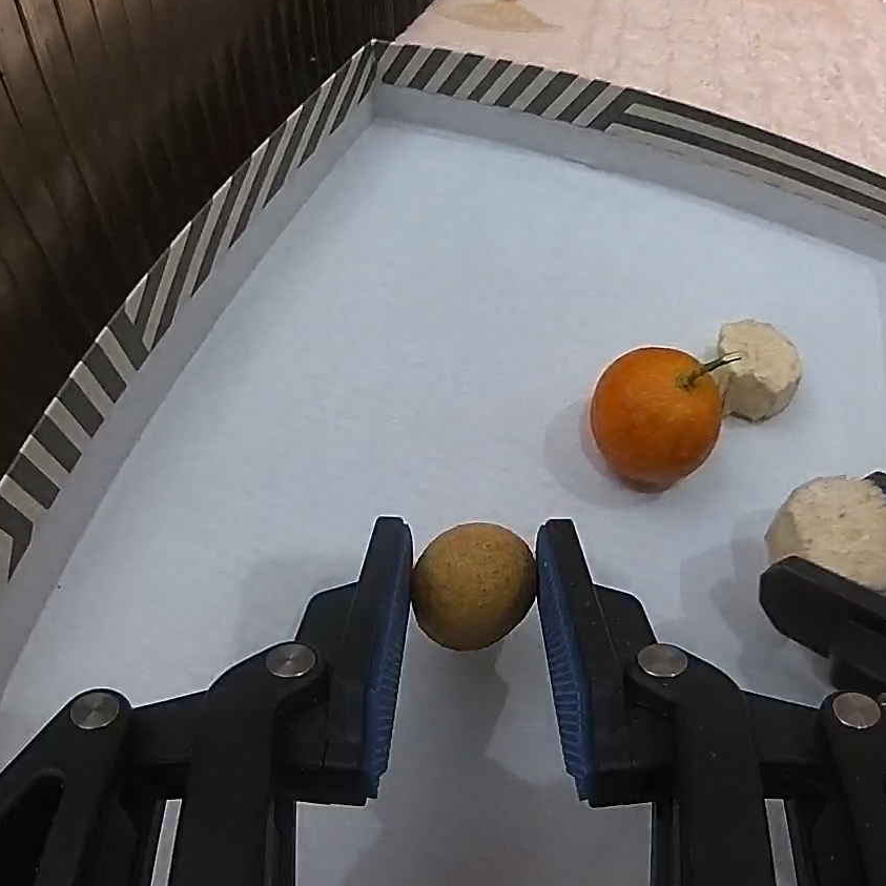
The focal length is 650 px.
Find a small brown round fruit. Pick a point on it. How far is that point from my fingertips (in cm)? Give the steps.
Where the fingertips would meet: at (468, 556), depth ≈ 13.1 cm
Small brown round fruit: at (474, 585), depth ≈ 11.0 cm
Ahead = object depth - fingertip depth = 11.0 - 13.1 = -2.1 cm
Right of the fingertips ≈ 0.1 cm
Down from the fingertips ≈ 0.0 cm
Total distance = √(ahead² + right² + down²) = √((-2.1)² + 0.1² + 0.0²) = 2.1 cm
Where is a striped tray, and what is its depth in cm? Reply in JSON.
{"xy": [143, 322], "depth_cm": 15.0}
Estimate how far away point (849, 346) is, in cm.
18.8
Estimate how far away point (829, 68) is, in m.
0.313
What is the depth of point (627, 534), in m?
0.151
